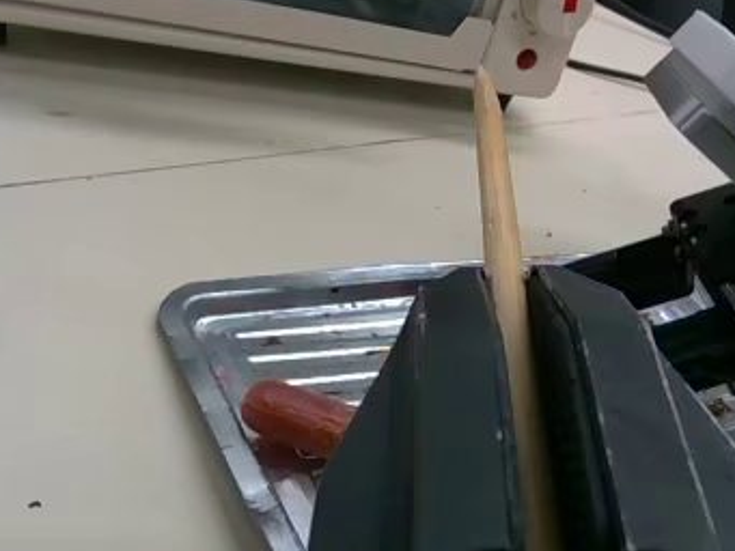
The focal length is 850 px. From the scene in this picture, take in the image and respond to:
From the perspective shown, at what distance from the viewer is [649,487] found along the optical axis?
0.062m

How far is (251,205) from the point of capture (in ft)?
1.143

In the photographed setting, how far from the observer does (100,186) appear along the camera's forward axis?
1.097ft

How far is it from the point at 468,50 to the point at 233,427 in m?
0.288

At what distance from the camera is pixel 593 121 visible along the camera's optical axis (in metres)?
0.558

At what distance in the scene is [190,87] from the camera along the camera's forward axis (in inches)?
16.99

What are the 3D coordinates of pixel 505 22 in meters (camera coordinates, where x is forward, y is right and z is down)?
(0.447, 0.074, -0.136)

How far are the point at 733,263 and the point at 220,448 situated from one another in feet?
0.534

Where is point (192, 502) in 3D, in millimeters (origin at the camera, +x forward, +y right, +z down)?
(218, -43, 57)

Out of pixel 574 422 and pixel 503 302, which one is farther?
pixel 503 302

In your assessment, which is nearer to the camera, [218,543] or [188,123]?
[218,543]

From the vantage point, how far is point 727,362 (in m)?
0.259

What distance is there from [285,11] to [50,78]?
11.2cm

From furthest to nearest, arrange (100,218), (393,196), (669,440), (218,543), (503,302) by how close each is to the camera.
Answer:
(393,196) → (100,218) → (218,543) → (503,302) → (669,440)

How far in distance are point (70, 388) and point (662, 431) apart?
20.5 cm

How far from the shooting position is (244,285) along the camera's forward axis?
0.927 feet

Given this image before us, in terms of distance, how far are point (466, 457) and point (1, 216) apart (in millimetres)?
275

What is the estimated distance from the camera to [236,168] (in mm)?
372

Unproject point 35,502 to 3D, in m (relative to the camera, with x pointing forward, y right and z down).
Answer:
(0.209, -0.078, 0.054)

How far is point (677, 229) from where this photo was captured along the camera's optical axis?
28.4 cm

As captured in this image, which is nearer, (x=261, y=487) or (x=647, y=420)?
(x=647, y=420)

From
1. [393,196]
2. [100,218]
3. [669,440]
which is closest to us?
[669,440]

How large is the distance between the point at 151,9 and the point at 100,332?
0.190m
